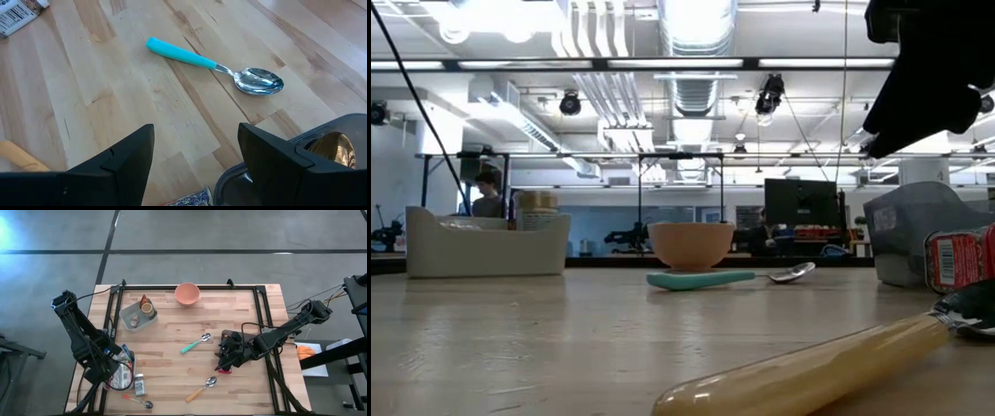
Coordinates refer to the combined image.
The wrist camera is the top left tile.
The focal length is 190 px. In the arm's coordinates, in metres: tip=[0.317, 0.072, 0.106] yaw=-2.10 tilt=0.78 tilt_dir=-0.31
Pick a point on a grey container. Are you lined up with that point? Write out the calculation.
Grey container: pixel (344, 126)
Where the gripper would land if lowered straight down: (212, 156)
Error right in the image ≈ 0.102 m
Error up in the image ≈ 0.012 m
Image right, in the arm's axes = (cos(yaw), sin(yaw)) = (cos(-2.10), sin(-2.10)) = (-0.505, -0.863)
Image up, in the arm's axes = (-sin(yaw), cos(yaw)) = (0.863, -0.505)
Move = error right · image right + error up · image up = 0.102 · (-0.505, -0.863) + 0.012 · (0.863, -0.505) = (-0.041, -0.094) m
Goal = tip + move = (0.317, 0.072) + (-0.041, -0.094) = (0.276, -0.022) m
Distance to move = √((-0.041)² + (-0.094)²) = 0.103 m
Lined up (within 0.02 m)? 0.103 ≥ 0.02, so no
